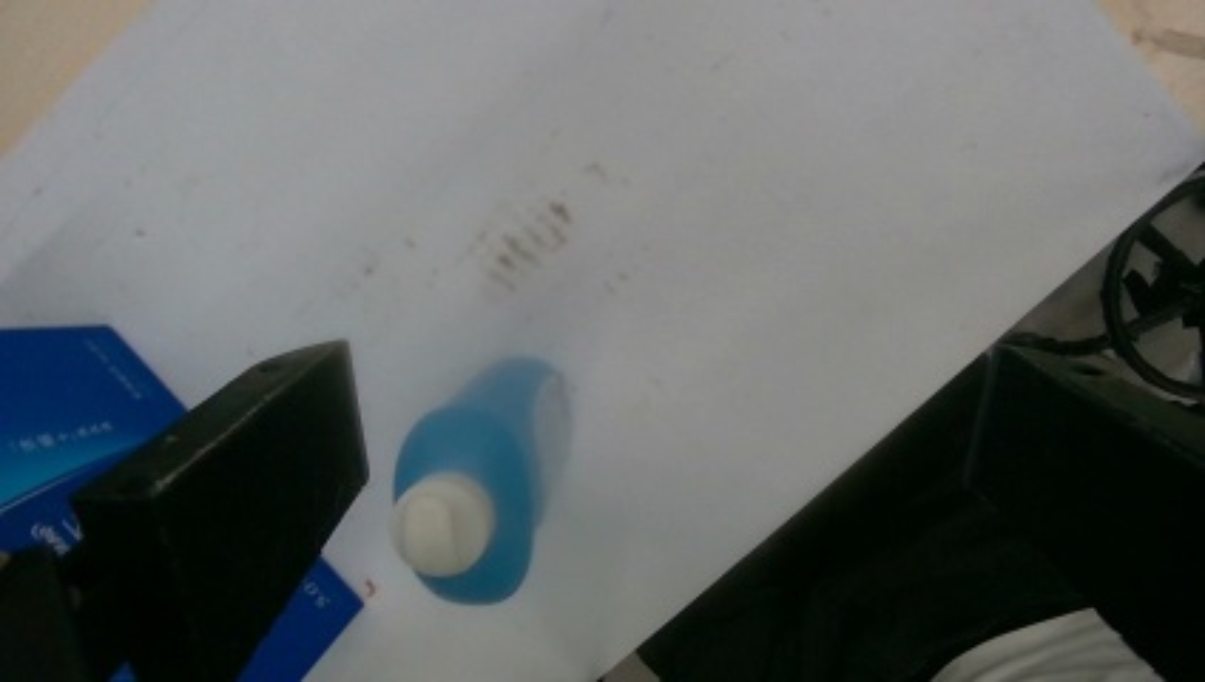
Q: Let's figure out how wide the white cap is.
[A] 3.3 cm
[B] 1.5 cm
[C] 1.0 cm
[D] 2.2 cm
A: [A]
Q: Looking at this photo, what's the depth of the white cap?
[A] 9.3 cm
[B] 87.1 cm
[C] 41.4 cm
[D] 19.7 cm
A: [D]
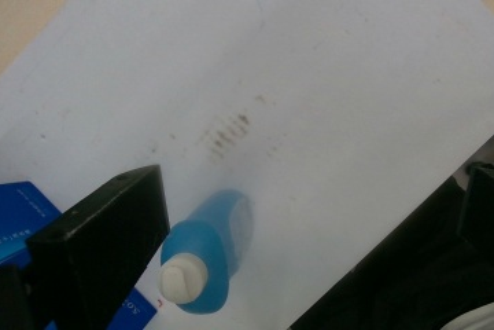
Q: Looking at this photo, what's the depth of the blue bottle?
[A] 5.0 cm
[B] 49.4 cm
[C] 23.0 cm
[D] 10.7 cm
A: [C]
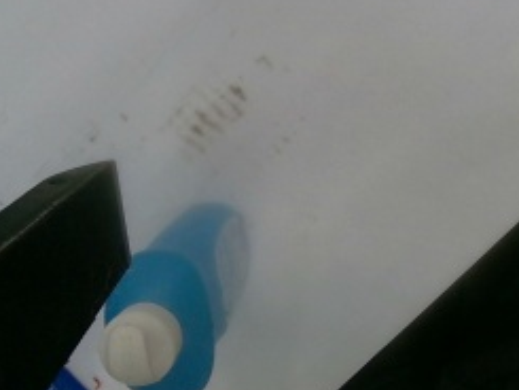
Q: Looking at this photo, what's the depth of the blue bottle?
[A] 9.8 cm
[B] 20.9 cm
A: [B]
